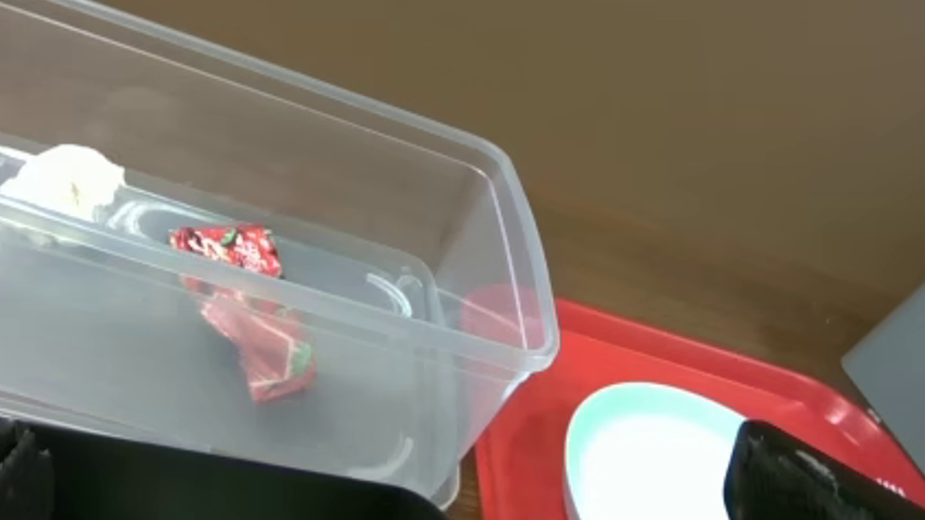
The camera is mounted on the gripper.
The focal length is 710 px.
### gripper has to go left to reach the red wrapper near 248,322? Format: JSON
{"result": true}

### Which way is the light blue plate near 652,435 from the gripper, left or right? Format: JSON
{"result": "right"}

### How far should the hand move laterally to line up with the red tray near 617,350? (in millimetres) Format: JSON Positive means right.
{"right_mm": 147}

